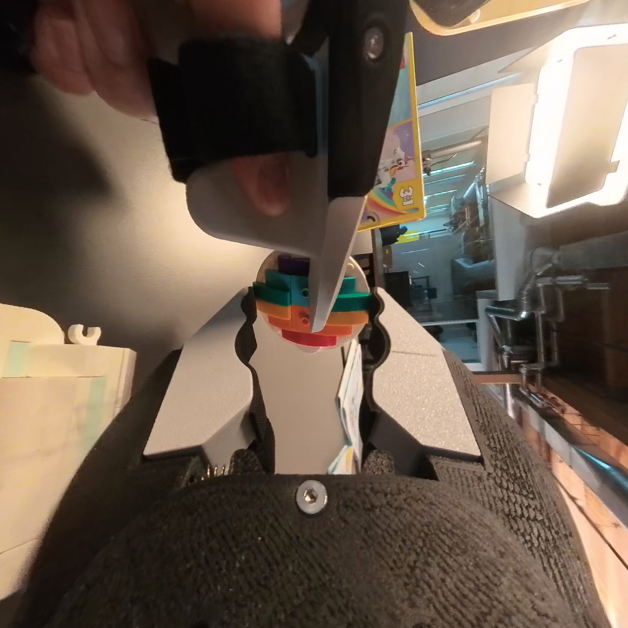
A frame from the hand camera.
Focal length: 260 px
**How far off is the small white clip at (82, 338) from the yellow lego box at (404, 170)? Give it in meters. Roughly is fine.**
0.35 meters.

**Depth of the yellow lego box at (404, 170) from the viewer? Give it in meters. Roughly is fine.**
0.32 meters.

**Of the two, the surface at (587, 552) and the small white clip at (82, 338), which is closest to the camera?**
The small white clip at (82, 338).

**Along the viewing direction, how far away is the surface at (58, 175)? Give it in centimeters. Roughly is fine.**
9 centimeters.

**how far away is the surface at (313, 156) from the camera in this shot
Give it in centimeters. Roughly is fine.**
9 centimeters.

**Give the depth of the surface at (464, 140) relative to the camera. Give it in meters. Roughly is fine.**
4.44 meters.

